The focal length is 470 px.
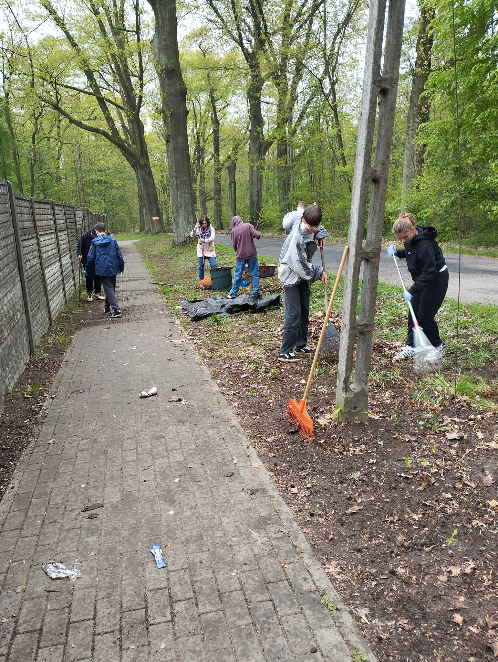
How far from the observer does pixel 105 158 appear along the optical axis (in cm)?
5384

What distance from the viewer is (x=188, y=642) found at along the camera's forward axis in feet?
7.65

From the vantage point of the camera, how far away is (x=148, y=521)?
3.24 metres

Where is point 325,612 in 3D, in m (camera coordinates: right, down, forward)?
(0.41, 1.49, 2.49)

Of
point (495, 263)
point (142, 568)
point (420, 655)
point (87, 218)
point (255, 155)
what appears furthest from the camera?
point (255, 155)

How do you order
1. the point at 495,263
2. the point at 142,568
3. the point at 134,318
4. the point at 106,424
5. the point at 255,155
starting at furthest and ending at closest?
the point at 255,155, the point at 495,263, the point at 134,318, the point at 106,424, the point at 142,568

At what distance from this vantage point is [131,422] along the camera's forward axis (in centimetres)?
483

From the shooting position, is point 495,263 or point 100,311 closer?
point 100,311

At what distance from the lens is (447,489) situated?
3424 millimetres

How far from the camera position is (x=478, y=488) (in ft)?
11.1

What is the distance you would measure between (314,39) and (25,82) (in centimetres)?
1533

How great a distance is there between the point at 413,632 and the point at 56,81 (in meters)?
26.3

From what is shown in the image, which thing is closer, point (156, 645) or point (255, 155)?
point (156, 645)

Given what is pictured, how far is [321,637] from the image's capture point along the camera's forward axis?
7.68ft

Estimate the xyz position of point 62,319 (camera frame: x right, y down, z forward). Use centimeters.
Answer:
(-391, -23, 984)

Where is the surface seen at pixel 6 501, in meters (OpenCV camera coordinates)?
(-1.82, 1.28, 3.53)

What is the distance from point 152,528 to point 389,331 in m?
4.77

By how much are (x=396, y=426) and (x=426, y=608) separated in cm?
196

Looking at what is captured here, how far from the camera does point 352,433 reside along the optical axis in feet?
13.9

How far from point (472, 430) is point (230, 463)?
214cm

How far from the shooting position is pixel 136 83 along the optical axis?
1031 inches

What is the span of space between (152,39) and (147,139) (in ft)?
94.7

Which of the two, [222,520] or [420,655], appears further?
[222,520]
